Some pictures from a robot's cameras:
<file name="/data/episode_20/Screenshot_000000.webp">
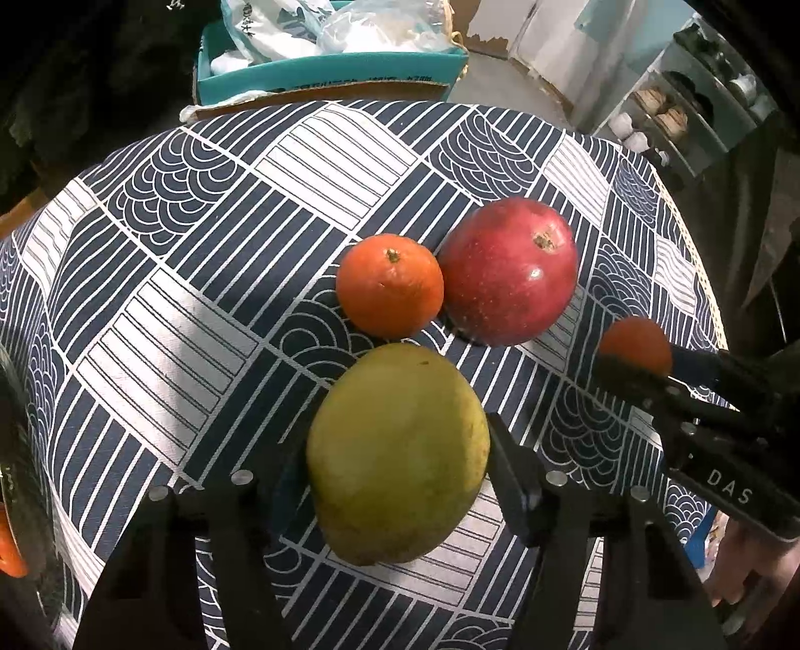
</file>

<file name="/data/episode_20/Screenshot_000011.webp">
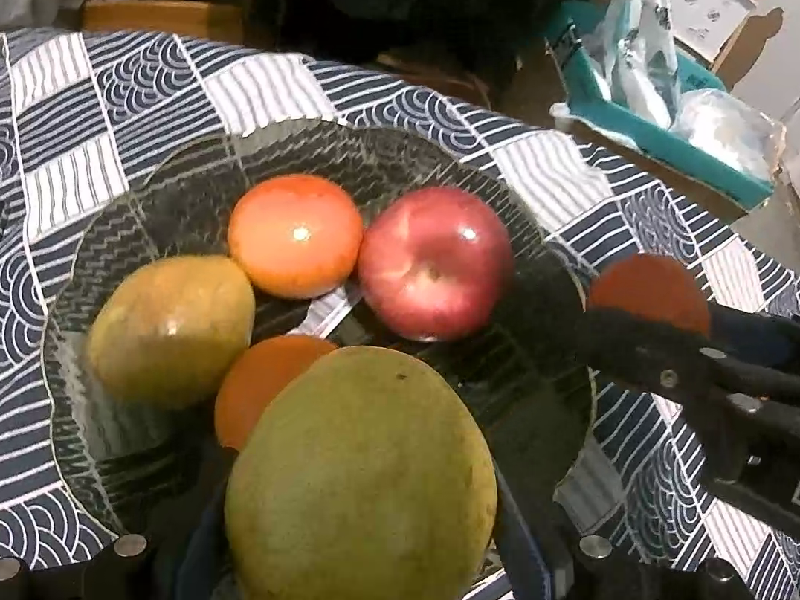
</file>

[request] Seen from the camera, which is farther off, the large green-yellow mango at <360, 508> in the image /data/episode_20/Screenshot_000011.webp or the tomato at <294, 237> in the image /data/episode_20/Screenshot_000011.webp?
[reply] My answer is the tomato.
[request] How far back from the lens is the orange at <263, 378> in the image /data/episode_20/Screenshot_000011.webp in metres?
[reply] The orange at <263, 378> in the image /data/episode_20/Screenshot_000011.webp sits about 0.164 metres away.
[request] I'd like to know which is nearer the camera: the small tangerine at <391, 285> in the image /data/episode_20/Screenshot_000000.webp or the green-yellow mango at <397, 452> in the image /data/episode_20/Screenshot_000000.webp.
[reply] The green-yellow mango is closer.
